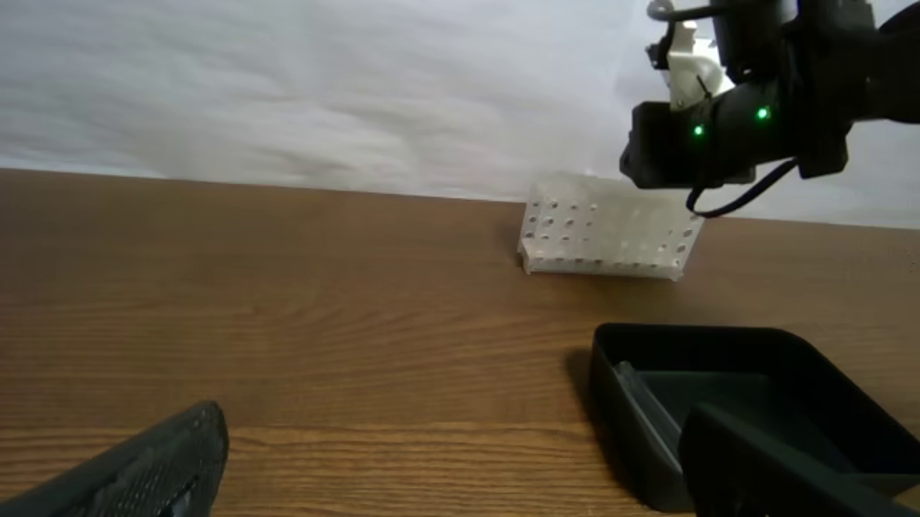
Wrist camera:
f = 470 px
Q: left/right distance from the fingertips to the white rack at (611, 229)
a. left: 0.157 meters b. right: 0.157 meters
A: b.
Q: Does the TCP fall short of the white rack at (611, 229) after 0.6 meters along its heading?
a. No b. Yes
A: a.
